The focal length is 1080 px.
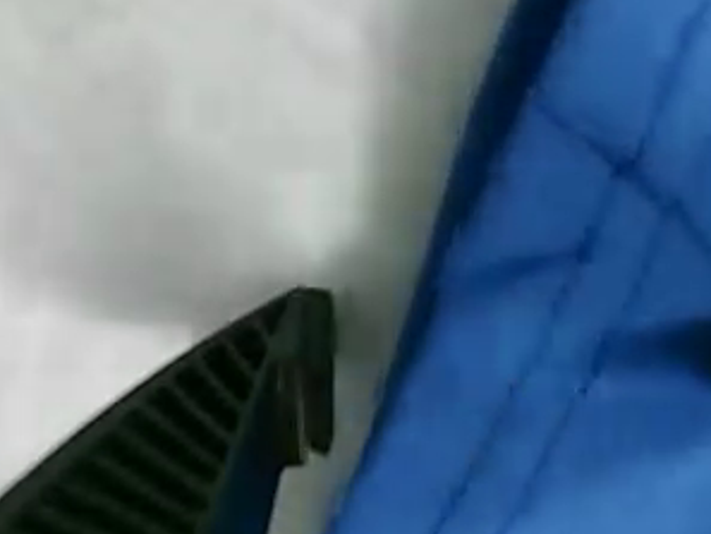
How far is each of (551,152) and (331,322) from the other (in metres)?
0.034

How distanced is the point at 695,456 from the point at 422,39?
5.6 cm

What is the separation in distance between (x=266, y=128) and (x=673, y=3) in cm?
4.4

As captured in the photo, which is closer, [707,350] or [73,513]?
[73,513]

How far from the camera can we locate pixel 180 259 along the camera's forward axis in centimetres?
12.1

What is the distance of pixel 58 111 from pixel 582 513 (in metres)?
0.073

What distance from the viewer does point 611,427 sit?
121 millimetres

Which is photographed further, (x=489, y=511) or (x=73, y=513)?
(x=489, y=511)

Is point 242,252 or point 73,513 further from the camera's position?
point 242,252

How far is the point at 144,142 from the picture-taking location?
0.379 ft

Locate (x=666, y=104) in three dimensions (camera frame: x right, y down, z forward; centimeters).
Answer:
(3.0, -1.6, 10.2)

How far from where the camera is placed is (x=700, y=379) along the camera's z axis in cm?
11.9

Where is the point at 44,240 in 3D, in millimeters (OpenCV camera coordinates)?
(-34, -3, 120)

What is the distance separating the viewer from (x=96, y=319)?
124 millimetres

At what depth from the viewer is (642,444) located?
0.401 ft

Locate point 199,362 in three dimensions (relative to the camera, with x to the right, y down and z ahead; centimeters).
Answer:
(-1.6, 1.0, 11.4)

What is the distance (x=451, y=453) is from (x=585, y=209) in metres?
0.031

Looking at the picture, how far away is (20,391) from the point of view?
0.128m

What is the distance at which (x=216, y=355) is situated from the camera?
0.116m

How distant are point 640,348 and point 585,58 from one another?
1.32 inches

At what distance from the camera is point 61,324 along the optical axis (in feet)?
0.409
